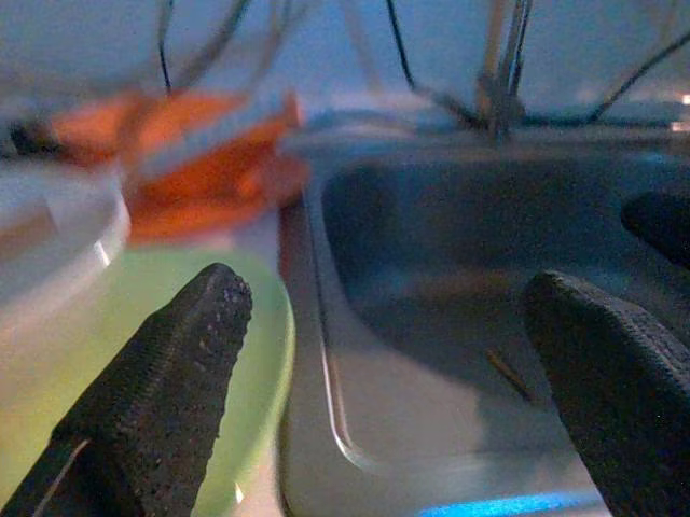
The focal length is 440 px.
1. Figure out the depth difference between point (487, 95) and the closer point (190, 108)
2.8 in.
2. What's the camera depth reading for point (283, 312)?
7.9 in.
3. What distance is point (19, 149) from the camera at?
16.1 in.
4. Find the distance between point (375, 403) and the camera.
6.9 in.
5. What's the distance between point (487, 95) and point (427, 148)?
3.4 in.
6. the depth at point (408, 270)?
20.3 in.
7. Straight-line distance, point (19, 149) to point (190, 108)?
6.8 in.
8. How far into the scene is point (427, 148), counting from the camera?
18.5 in.
